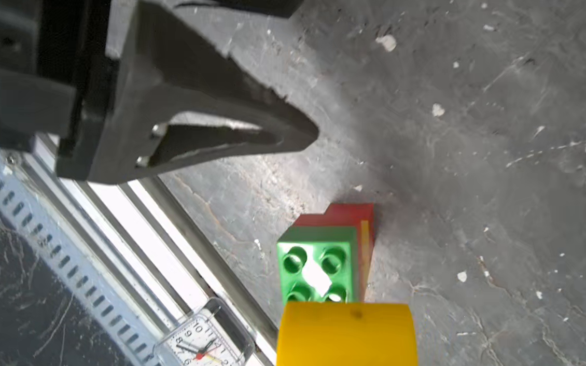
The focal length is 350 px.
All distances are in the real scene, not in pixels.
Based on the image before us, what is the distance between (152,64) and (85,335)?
342 mm

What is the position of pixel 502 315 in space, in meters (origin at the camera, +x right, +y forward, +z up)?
(0.156, 0.232, -0.092)

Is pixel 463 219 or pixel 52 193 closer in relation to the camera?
pixel 463 219

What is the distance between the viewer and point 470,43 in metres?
0.209

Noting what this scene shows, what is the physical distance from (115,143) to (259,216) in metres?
0.166

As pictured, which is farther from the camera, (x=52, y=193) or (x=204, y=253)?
(x=52, y=193)

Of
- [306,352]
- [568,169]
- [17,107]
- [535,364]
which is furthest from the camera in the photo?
[535,364]

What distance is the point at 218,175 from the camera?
0.916ft

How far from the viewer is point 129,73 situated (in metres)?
0.096

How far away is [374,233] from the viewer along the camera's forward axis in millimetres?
250

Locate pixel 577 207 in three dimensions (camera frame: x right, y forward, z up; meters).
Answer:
(0.189, 0.204, -0.014)

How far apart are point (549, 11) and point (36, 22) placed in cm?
23.9

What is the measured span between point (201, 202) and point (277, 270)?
0.077 m

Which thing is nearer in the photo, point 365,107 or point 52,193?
point 365,107

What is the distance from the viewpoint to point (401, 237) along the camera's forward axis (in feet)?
0.801

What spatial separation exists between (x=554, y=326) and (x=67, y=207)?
15.72 inches

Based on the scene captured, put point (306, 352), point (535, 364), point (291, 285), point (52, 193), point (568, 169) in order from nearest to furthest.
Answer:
1. point (306, 352)
2. point (291, 285)
3. point (568, 169)
4. point (535, 364)
5. point (52, 193)

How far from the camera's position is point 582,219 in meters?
0.205

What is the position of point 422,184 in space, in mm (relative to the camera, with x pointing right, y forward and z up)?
(91, 233, -1)

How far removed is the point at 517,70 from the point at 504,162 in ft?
0.175

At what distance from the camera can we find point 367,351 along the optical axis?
0.254ft

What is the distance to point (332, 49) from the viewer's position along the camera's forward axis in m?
0.236

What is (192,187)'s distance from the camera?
0.944 ft
